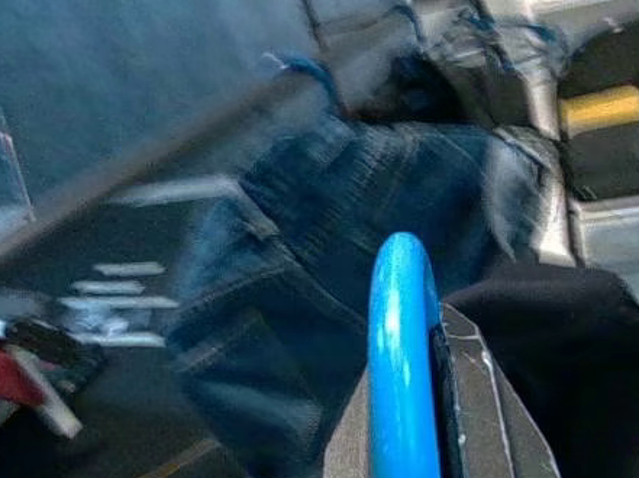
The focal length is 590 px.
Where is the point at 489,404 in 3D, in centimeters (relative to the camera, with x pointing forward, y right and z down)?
(7.7, 2.3, 2.2)

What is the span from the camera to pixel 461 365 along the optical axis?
8.4 centimetres

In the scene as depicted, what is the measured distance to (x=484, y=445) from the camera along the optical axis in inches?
2.80

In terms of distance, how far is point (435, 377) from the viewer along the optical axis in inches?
3.33

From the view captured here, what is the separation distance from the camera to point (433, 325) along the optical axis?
0.092m

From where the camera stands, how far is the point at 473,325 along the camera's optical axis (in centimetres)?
9.4

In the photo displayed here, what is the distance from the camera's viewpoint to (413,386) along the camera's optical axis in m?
0.070

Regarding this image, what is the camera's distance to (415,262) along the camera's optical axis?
87 millimetres

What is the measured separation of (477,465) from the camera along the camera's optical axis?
0.069 m

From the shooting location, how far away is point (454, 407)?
78mm
